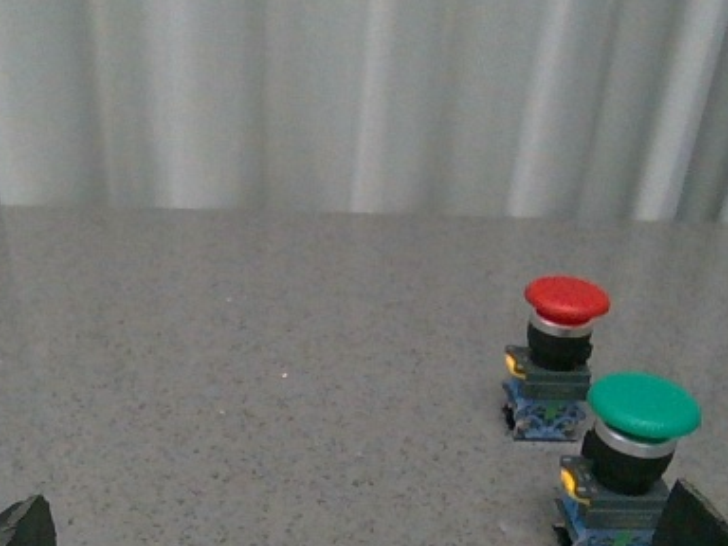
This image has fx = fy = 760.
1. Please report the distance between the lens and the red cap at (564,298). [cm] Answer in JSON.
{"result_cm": 34.5}
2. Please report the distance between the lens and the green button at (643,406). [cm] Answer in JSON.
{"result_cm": 26.6}
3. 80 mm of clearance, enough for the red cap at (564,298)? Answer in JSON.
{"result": true}
